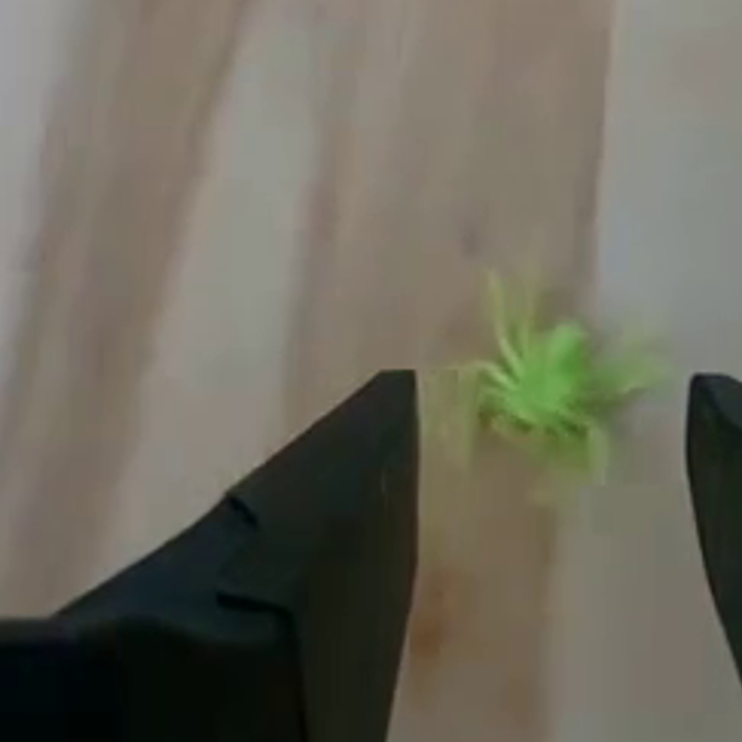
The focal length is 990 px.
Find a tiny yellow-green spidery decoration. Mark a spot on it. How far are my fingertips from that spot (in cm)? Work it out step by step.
Where the fingertips would meet: at (557, 417), depth ~ 11.0 cm
Tiny yellow-green spidery decoration: at (551, 389), depth ~ 14.5 cm
Ahead = object depth - fingertip depth = 14.5 - 11.0 = 3.5 cm
Right of the fingertips ~ 0.2 cm
Down from the fingertips ~ 0.2 cm
Total distance = sqrt(ahead**2 + right**2 + down**2) = sqrt(3.5**2 + 0.2**2 + 0.2**2) = 3.5 cm
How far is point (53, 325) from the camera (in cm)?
15.0
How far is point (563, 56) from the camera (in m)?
0.153
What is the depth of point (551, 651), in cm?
14.0
